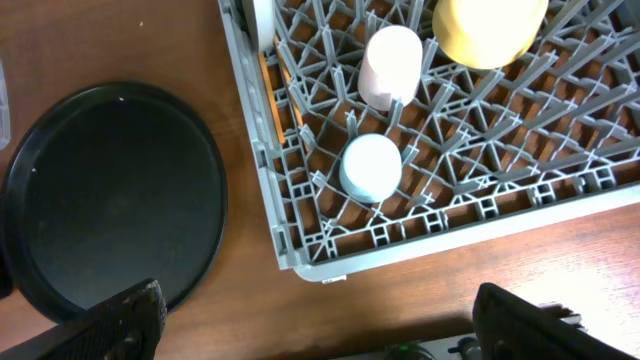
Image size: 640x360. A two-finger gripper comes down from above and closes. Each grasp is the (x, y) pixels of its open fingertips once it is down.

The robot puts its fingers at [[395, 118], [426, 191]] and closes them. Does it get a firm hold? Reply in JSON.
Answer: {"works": false, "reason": "slips"}

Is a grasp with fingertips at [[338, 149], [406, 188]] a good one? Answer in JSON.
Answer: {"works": true}

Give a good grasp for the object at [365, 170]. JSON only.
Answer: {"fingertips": [[333, 162], [409, 176]]}

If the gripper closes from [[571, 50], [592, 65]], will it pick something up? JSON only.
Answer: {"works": true}

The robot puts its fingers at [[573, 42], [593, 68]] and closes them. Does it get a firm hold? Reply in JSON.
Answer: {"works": true}

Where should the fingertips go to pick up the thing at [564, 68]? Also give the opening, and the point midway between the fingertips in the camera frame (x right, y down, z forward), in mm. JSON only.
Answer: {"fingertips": [[582, 38], [586, 71]], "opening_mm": 39, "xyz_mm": [296, -138, 356]}

